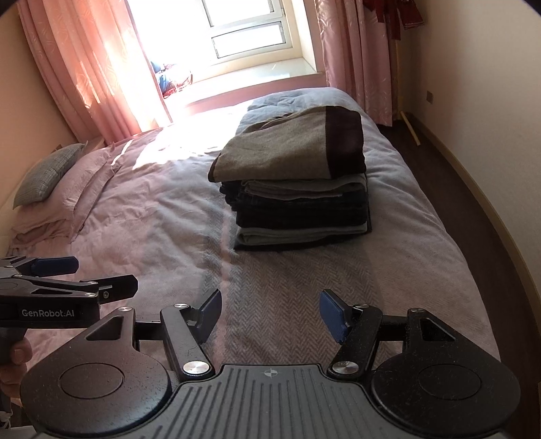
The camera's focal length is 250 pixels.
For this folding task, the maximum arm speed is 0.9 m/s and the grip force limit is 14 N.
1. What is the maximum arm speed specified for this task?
The maximum arm speed is 0.9 m/s.
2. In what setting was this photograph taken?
A bedroom with a window.
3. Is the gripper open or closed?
The gripper is open.
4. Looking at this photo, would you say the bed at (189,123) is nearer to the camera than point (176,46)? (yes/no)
yes
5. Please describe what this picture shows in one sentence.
A dark gripper with two separated fingers faces a stack of folded fabric on a bed, with pink curtains beside a window in the background and another dark device at the left edge.
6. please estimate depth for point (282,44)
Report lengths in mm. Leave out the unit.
2069
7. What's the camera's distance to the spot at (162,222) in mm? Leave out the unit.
737
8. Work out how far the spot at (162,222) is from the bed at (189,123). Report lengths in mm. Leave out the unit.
681
